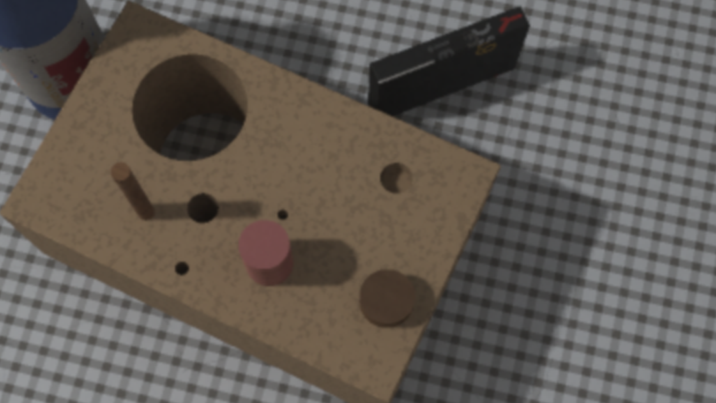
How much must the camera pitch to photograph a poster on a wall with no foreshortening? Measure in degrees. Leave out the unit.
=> 71
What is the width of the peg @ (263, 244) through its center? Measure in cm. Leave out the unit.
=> 1.7
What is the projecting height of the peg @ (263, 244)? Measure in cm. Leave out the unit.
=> 2.4
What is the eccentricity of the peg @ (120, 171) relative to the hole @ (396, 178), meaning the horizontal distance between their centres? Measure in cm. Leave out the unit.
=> 9.3
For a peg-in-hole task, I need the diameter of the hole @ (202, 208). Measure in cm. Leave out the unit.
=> 1.2
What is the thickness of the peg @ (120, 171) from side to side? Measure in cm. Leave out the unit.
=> 0.6
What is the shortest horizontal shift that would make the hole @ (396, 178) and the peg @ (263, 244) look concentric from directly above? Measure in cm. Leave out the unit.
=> 5.7
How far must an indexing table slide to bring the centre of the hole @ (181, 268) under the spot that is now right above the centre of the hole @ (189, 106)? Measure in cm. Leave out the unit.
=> 6.3
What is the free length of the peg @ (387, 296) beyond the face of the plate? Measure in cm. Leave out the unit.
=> 0.8
